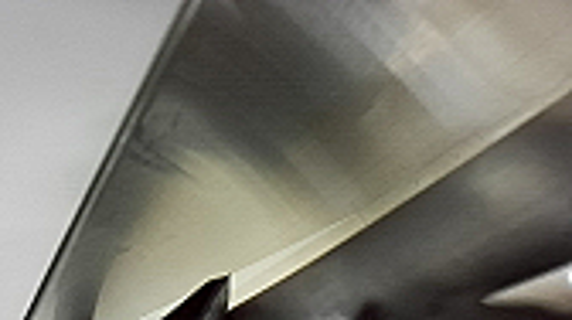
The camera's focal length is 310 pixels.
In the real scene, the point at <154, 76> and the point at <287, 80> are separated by 71 millimetres, point to point.
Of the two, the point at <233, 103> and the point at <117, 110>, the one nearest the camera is the point at <117, 110>.
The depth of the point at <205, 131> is 188 millimetres.
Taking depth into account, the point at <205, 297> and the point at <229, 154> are 133 millimetres apart.
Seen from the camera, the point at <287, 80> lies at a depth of 176 millimetres.
